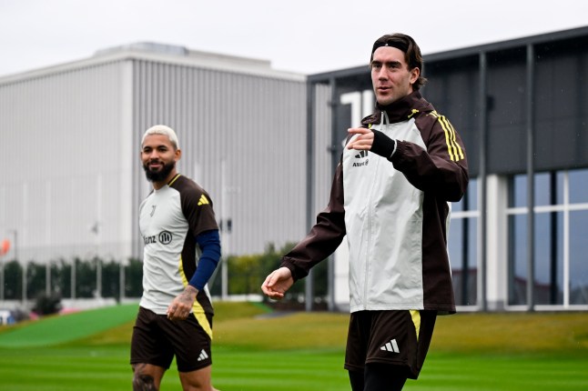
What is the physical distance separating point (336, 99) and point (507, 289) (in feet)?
35.0

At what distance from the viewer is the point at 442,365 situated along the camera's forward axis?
25.9 m

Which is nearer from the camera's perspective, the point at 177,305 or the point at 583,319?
the point at 177,305

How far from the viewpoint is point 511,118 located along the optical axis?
44.1 metres

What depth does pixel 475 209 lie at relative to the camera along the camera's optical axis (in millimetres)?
46875

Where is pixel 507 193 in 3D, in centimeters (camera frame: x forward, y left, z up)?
(4628, -711, 8)

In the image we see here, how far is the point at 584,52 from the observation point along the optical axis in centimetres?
4147

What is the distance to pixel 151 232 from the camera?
30.9 feet

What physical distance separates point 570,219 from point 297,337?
10240mm

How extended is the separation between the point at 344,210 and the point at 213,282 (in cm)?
5523

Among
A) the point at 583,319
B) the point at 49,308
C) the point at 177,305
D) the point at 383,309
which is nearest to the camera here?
the point at 383,309

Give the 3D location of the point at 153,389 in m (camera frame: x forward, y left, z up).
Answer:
(9.27, 0.94, -1.30)

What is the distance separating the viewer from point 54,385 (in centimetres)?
1930

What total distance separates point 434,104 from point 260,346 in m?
13.6

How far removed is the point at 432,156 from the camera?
6246 mm

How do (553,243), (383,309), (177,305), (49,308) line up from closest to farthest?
(383,309)
(177,305)
(553,243)
(49,308)

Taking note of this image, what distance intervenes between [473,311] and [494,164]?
15.9 feet

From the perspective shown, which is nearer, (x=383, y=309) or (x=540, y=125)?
(x=383, y=309)

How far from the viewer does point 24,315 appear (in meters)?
67.0

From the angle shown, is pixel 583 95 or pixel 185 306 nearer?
pixel 185 306

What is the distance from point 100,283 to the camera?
66.2 metres

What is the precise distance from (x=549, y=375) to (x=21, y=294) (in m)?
52.8

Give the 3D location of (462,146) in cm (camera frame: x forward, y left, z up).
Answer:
(649, -79, 23)
